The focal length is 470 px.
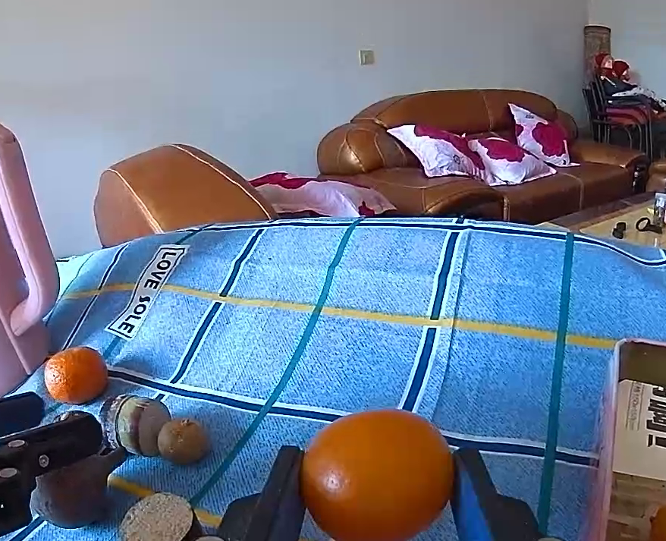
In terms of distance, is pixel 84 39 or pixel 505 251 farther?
pixel 84 39

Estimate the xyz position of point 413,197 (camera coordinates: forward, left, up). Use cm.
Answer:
(191.5, -32.8, 30.8)

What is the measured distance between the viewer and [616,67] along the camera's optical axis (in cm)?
313.9

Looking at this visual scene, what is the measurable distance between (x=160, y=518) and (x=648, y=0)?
4688mm

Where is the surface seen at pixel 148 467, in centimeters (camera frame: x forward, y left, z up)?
(22.5, 10.4, -10.4)

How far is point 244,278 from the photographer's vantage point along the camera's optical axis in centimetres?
35.0

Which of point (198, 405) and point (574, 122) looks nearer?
point (198, 405)

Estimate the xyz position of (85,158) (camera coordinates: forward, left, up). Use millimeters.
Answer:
(1960, 1178, 563)

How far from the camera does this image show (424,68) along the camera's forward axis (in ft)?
9.163

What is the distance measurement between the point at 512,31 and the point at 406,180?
204.3 cm

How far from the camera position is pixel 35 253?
30.1 cm

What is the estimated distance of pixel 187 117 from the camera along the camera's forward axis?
2.170m

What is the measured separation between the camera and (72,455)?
163 millimetres

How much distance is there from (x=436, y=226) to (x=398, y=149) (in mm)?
2096

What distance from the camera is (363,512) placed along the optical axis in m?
0.092

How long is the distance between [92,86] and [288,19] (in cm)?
107.5

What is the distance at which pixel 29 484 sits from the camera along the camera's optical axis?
0.427 ft

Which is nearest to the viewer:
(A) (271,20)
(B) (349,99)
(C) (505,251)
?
(C) (505,251)

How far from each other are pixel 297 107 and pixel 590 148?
2058mm

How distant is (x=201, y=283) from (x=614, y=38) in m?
4.559

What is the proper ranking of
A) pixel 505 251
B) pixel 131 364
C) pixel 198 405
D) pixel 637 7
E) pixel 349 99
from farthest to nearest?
1. pixel 637 7
2. pixel 349 99
3. pixel 131 364
4. pixel 505 251
5. pixel 198 405

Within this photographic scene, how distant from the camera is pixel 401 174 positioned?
2.187 meters

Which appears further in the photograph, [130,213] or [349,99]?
[349,99]
